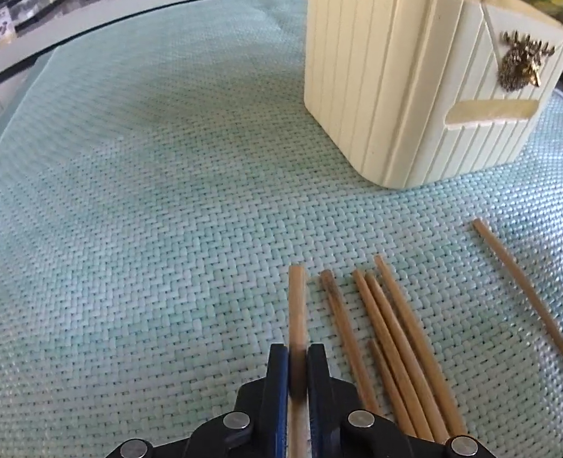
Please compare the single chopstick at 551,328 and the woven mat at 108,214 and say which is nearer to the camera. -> the single chopstick
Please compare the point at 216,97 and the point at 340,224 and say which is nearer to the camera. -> the point at 340,224
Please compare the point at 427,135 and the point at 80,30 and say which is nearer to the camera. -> the point at 427,135
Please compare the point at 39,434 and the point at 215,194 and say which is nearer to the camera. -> the point at 39,434
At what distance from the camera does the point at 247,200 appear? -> 196 millimetres
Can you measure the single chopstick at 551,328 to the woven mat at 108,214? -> 277 millimetres
